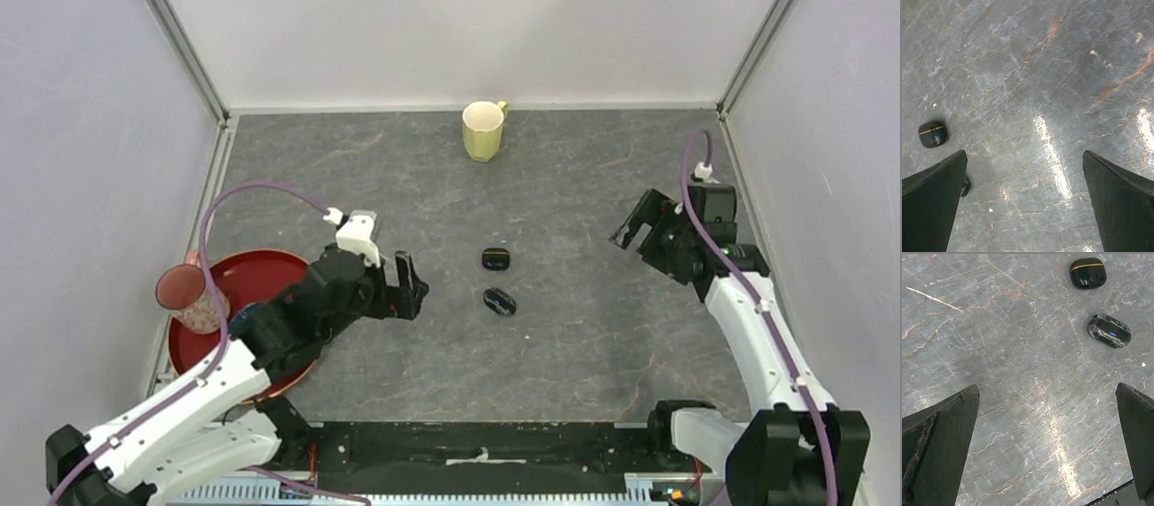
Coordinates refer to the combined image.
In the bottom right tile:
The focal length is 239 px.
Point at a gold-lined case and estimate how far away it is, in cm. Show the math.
Location: (1088, 272)
Endpoints: (1069, 273), (1105, 273)
Apparent size = 1105 - 1069 = 36 px
Physical size ~ 5.4 cm
Depth = focal length * physical size / apparent size = 239 * 5.4 / 36 = 35.9 cm
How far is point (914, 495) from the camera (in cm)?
7.8
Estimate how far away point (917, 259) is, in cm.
29.1
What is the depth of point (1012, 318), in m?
0.32
